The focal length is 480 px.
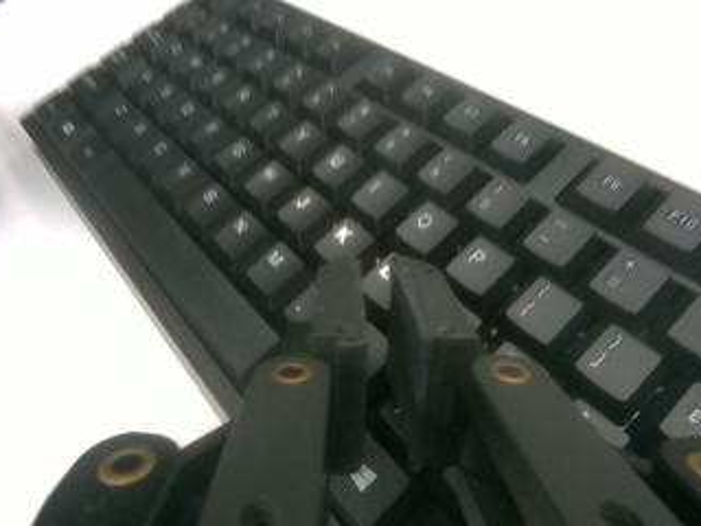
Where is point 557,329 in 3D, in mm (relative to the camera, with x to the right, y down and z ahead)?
(48, 15, 112)

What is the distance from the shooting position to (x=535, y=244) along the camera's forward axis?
12.5 centimetres

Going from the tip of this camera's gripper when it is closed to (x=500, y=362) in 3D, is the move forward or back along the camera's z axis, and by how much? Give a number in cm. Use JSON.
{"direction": "back", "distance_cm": 4.3}

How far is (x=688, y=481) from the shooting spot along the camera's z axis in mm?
51

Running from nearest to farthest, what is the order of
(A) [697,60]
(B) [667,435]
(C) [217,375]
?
(B) [667,435] < (C) [217,375] < (A) [697,60]

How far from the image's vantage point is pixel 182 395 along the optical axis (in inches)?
5.69

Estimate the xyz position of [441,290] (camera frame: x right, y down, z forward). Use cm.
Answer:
(1.6, 0.5, 8.6)

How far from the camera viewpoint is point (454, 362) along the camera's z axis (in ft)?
0.239

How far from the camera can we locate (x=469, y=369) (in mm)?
70

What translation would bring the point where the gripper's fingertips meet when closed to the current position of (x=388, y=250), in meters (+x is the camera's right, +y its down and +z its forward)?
(0.006, -0.010, 0.024)

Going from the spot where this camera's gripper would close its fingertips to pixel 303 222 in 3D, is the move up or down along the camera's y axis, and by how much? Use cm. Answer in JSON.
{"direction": "up", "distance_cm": 1.9}

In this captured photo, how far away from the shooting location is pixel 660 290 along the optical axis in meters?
0.113

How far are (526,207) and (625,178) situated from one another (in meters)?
0.026

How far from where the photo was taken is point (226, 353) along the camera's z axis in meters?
0.128

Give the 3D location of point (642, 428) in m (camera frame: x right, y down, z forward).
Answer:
(0.061, 0.034, 0.100)

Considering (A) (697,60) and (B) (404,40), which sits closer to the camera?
(A) (697,60)

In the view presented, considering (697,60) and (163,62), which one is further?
(163,62)

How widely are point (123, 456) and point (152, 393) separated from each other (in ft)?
0.337

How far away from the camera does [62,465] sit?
0.140 m

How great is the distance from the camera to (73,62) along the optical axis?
0.872ft

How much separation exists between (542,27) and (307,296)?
6.48 inches

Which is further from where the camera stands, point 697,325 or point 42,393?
point 42,393

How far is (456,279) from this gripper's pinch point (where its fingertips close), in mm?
26

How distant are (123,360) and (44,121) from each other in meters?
0.125

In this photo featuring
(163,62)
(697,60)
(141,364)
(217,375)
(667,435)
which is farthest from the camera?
(163,62)

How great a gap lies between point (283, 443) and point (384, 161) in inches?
4.55

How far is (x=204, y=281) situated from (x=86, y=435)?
0.061m
